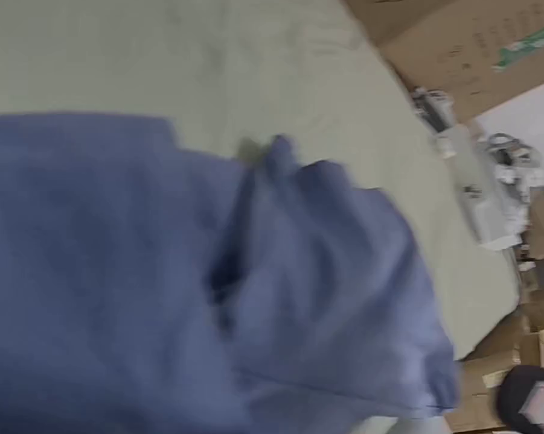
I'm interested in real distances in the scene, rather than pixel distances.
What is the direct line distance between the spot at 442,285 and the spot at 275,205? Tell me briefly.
roughly 27.0 cm
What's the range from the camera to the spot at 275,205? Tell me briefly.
Close to 17.5 cm.
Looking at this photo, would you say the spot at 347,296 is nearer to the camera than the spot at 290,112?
Yep
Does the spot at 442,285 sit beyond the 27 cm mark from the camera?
Yep
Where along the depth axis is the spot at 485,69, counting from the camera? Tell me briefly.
It's about 75.1 cm away.
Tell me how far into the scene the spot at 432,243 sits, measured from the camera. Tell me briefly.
It's about 37.5 cm away.
